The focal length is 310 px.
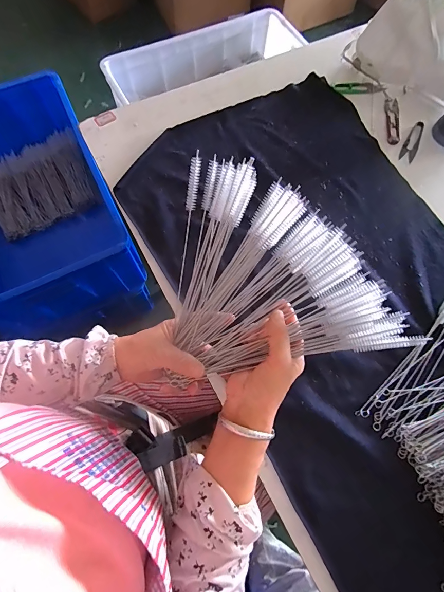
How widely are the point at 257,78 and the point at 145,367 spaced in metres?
0.581

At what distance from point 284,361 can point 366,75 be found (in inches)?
25.20

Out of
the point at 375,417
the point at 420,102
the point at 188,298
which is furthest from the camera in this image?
the point at 420,102

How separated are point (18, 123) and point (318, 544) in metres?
1.213

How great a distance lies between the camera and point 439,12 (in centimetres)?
54.2

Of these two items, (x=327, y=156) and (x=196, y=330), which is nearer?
(x=196, y=330)

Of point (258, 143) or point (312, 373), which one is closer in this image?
point (312, 373)

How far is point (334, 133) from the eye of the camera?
0.588 metres

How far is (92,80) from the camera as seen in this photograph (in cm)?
153.2

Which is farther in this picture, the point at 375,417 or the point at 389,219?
the point at 389,219

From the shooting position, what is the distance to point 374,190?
54.9cm

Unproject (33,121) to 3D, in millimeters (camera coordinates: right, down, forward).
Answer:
(-560, -519, 926)

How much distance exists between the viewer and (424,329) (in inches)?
18.52

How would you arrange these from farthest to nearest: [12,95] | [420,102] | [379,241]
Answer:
[12,95], [420,102], [379,241]

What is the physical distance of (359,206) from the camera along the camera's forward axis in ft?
1.766

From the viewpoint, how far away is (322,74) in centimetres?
63.9

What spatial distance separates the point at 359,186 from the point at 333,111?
0.179 meters

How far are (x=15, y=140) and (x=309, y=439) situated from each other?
3.702 feet

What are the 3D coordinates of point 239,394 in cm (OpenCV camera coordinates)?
(1.8, 10.2, 32.4)

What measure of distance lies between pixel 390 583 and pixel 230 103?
77.0 cm

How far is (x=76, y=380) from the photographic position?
348 millimetres

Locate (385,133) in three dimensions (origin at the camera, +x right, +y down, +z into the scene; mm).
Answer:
(311, -310, 595)

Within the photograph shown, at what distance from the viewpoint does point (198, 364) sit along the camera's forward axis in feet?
1.128
